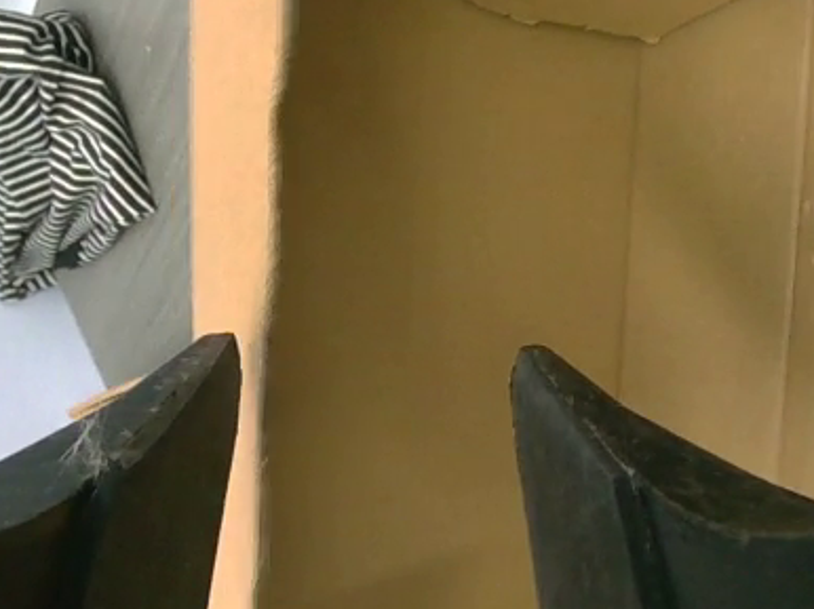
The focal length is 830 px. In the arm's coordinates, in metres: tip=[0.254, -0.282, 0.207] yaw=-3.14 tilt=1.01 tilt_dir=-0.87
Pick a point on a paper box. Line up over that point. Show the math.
Paper box: at (711, 161)
Where the gripper would land: (766, 238)
Gap right in the image ≈ -0.021 m
Gap up in the image ≈ 0.025 m
Image right, in the arm's axes = (cos(yaw), sin(yaw)) = (cos(-3.14), sin(-3.14)) = (-1.000, -0.002)
Image up, in the arm's axes = (-sin(yaw), cos(yaw)) = (0.002, -1.000)
Move = gap right × image right + gap up × image up = -0.021 × (-1.000, -0.002) + 0.025 × (0.002, -1.000) = (0.021, -0.025) m
Target = tip + move = (0.254, -0.282) + (0.021, -0.025) = (0.275, -0.307) m
Length of the move = √(0.021² + (-0.025)²) = 0.033 m
Lined up before moving (within 0.02 m)? 0.033 ≥ 0.02, so no
